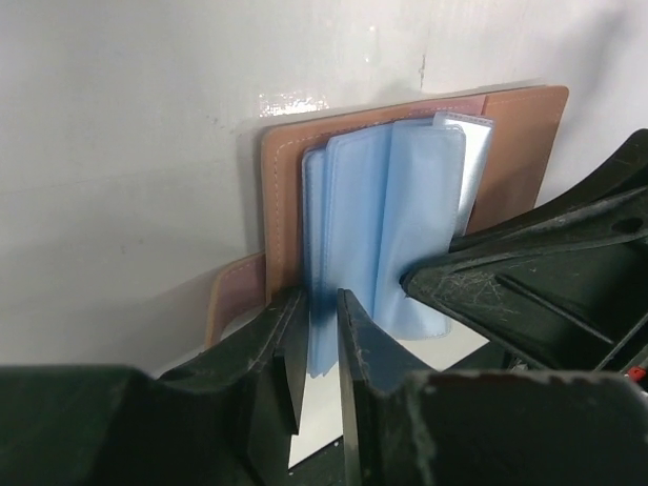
- Distance of the spot at x=146, y=26 from the lens?
A. 9.0 cm
B. 54.6 cm
C. 16.4 cm
D. 29.9 cm
- A. 9.0 cm
- How far apart, point to point, are the spot at x=250, y=307 and the spot at x=377, y=83?
A. 8.6 cm
B. 4.2 cm
C. 2.1 cm
- A. 8.6 cm
- Please tell me the depth of the spot at x=180, y=330 as seen from the camera.
A. 13.1 cm
B. 28.4 cm
- A. 13.1 cm
- I wonder if the spot at x=557, y=89 is further away from the camera than the spot at x=135, y=42.
A. No
B. Yes
- B. Yes
- Which is closer to where the photo was taken from, the spot at x=461, y=432 or the spot at x=377, y=83?
A. the spot at x=461, y=432
B. the spot at x=377, y=83
- A. the spot at x=461, y=432
- What's the as-the-crow-flies distance from the spot at x=557, y=89 to the spot at x=461, y=432?
A. 20.8 cm
B. 6.1 cm
C. 9.2 cm
D. 13.8 cm
- A. 20.8 cm
